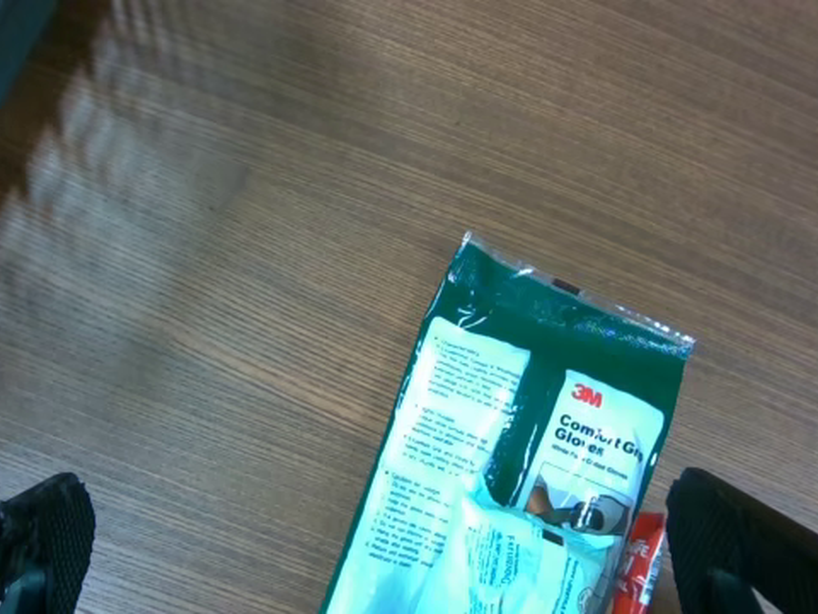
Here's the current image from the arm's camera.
<question>Sideways and up-down adjustment to point the claw at the red packet?
[A] left: 114 mm and up: 138 mm [B] left: 114 mm and down: 138 mm [C] right: 114 mm and up: 138 mm [D] right: 114 mm and down: 138 mm</question>
<answer>D</answer>
<question>How far must the end effector move forward until its tips are level with the red packet?
[A] 96 mm [B] 26 mm [C] 185 mm [D] 50 mm</question>
<answer>A</answer>
